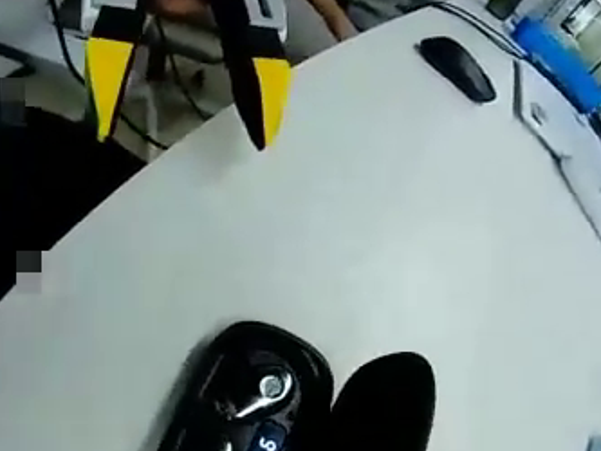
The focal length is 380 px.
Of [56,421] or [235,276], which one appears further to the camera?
[235,276]

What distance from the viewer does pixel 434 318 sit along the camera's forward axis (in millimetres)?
207

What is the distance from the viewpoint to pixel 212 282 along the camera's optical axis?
6.62 inches

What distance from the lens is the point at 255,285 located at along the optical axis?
17.5 centimetres

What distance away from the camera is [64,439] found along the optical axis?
0.361 ft

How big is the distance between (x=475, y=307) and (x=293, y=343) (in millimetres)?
140

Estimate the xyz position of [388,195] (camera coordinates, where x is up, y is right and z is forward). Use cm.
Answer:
(2.1, 5.6, 24.1)

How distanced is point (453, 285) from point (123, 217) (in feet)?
0.633

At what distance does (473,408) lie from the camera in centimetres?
18.8

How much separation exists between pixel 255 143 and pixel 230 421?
12.9 centimetres

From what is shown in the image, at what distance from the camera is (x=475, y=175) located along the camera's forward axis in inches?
11.86

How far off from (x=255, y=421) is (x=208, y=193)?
0.379 ft

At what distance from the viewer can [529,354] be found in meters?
0.230

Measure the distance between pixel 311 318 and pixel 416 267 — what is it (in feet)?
0.260

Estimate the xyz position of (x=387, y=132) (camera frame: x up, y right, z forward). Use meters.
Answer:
(0.072, 0.066, 0.278)

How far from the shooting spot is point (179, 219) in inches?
7.05

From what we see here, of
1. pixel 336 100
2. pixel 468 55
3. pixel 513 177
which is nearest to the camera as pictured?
pixel 336 100

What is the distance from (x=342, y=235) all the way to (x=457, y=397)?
11.2 centimetres

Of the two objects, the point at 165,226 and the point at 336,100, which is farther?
the point at 336,100

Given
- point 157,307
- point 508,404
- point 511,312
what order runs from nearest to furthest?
point 157,307
point 508,404
point 511,312

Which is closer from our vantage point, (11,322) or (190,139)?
(11,322)

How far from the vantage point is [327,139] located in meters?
0.247

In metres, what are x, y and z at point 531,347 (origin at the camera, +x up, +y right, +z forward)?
(-0.073, 0.173, 0.233)
